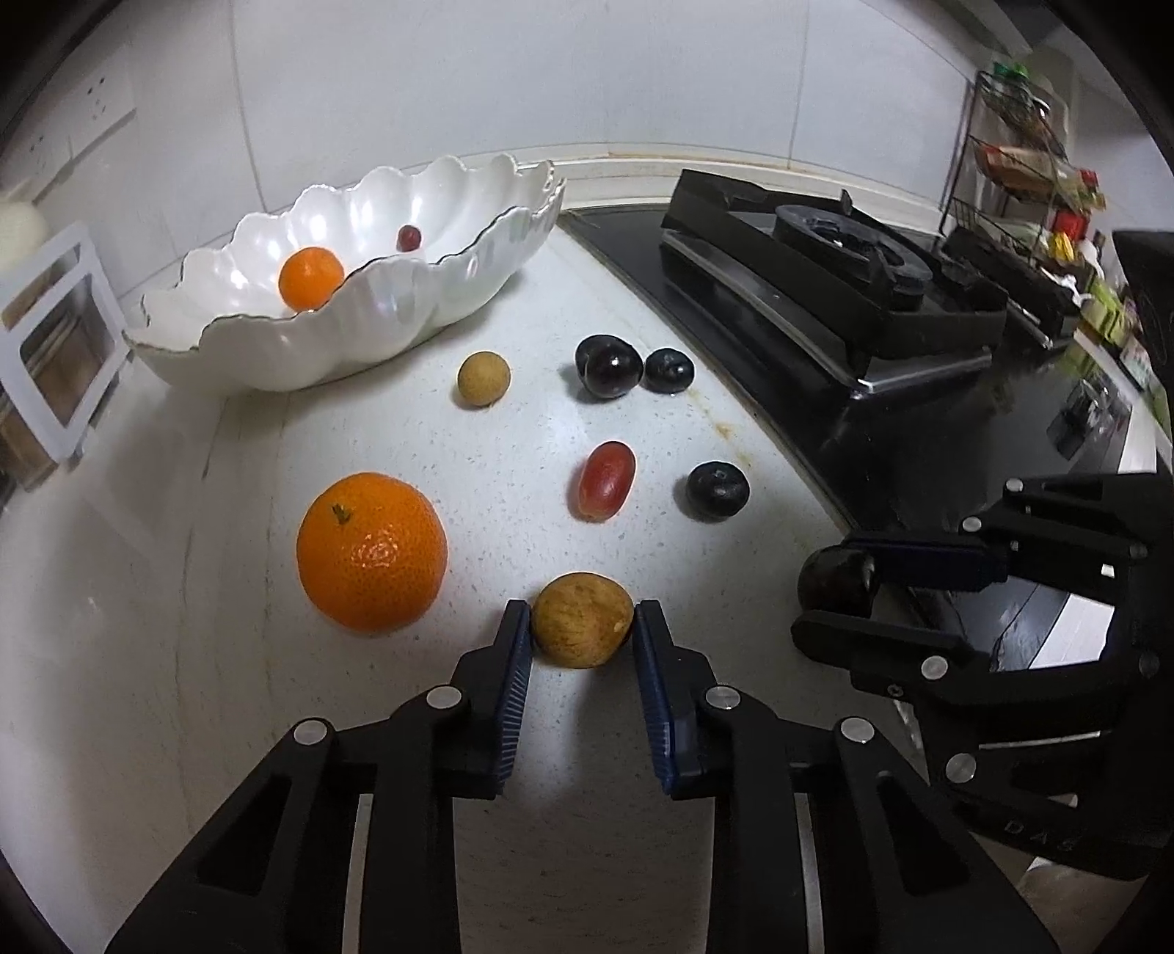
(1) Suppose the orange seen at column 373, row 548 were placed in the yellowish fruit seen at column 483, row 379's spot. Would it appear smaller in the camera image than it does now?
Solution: Yes
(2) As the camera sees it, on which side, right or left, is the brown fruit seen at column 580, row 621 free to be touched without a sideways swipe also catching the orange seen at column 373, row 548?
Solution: Right
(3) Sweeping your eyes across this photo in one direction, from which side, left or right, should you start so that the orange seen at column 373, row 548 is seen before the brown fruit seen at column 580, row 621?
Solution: Left
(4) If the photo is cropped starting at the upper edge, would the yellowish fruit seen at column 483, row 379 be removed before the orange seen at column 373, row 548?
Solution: Yes
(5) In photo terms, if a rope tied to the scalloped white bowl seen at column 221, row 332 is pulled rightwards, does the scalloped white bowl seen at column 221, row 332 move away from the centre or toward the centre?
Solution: Toward the centre
